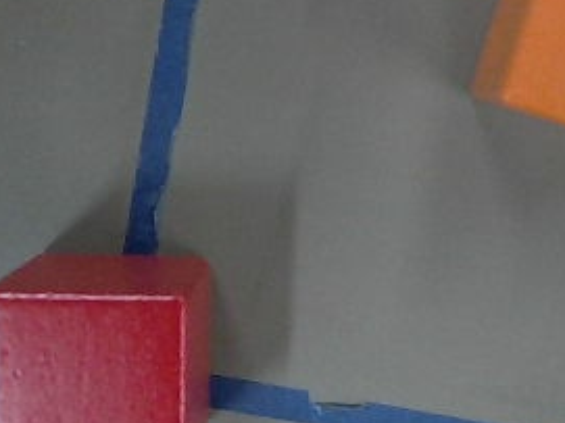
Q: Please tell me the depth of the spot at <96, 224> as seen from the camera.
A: 27.7 cm
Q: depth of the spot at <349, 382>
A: 28.0 cm
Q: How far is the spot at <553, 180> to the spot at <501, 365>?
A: 5.5 cm
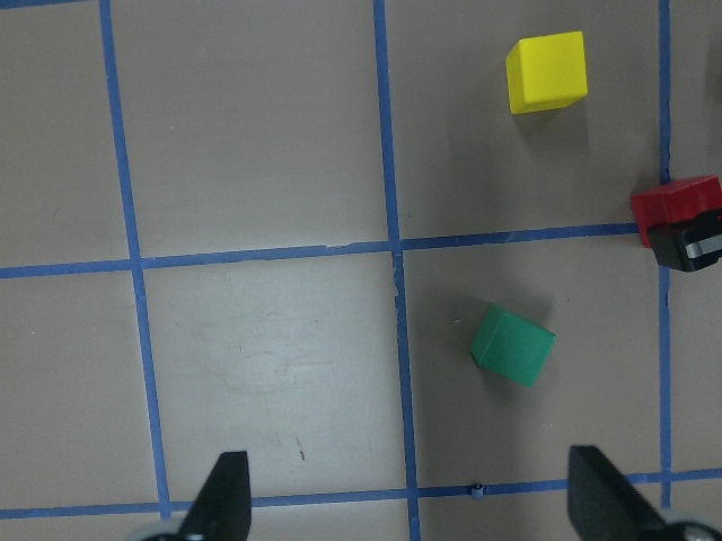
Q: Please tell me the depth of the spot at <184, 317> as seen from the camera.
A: 48.5 cm
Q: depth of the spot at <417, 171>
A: 46.6 cm
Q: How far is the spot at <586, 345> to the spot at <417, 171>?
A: 22.2 cm
